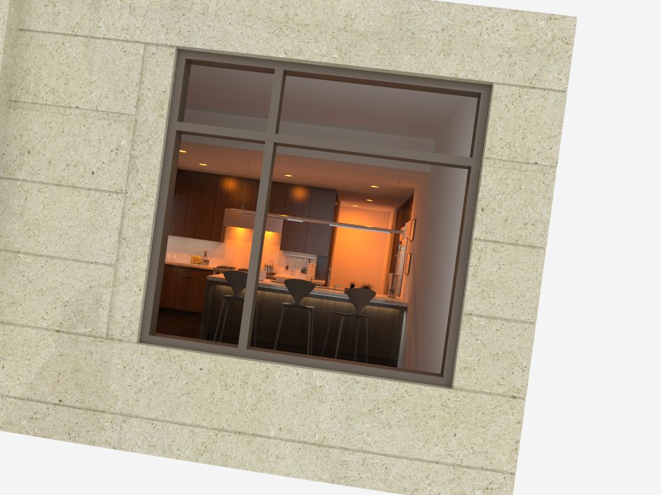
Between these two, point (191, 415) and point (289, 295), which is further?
point (289, 295)

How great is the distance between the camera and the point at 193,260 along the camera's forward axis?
38.5 ft

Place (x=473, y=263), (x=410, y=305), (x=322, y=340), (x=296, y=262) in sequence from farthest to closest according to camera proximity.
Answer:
1. (x=296, y=262)
2. (x=322, y=340)
3. (x=410, y=305)
4. (x=473, y=263)

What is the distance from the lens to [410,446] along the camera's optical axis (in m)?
4.57

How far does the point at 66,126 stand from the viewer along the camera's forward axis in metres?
4.76

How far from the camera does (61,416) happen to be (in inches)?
186

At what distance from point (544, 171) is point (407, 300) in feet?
14.0

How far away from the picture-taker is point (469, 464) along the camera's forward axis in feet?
14.9

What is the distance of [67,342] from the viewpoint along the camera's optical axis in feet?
15.5

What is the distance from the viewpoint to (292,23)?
15.3ft

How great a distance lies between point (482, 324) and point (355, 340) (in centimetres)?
431

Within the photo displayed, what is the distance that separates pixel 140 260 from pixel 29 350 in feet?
3.51

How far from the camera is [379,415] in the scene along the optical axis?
4583mm

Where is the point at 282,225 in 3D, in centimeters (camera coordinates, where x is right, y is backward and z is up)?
(-86, -1161, 40)

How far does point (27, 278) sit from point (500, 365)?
350 centimetres

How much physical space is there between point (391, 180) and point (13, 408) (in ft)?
19.6

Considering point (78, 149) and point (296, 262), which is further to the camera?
point (296, 262)

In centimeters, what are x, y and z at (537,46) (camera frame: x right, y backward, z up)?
(146, -458, 142)

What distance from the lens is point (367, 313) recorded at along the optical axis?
8869 mm

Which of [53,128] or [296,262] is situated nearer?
[53,128]

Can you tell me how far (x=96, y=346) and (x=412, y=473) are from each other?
2469 mm

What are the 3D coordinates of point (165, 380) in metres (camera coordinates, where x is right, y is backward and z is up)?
(-1.20, -4.67, -0.97)

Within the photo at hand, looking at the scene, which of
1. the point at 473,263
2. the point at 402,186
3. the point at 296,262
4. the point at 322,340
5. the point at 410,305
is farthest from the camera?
the point at 296,262
